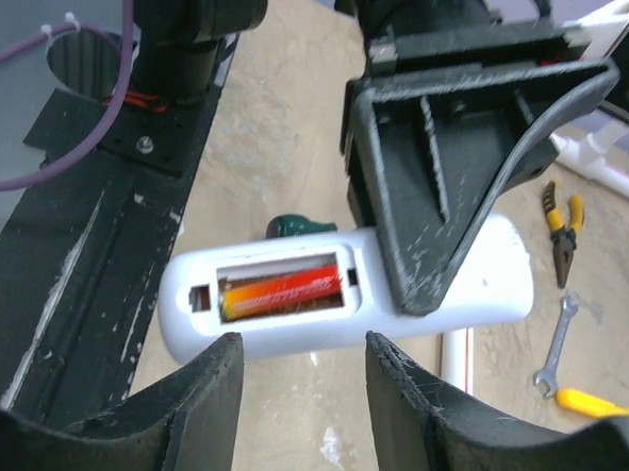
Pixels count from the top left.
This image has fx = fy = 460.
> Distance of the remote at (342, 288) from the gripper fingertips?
Around 1.1 inches
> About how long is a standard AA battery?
A standard AA battery is about 50 millimetres long.
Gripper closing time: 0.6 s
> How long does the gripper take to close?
The gripper takes 0.6 s to close.
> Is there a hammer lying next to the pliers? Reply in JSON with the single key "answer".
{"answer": "no"}
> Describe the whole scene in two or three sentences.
A dark robotic gripper is above a long white object that has a red and yellow battery in a recess. Behind it is a pale, worn surface with tools including pliers and a wrench. Black gripper fingers show at the bottom edge, and a purple cable curves across the upper left.
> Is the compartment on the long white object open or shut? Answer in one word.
Open
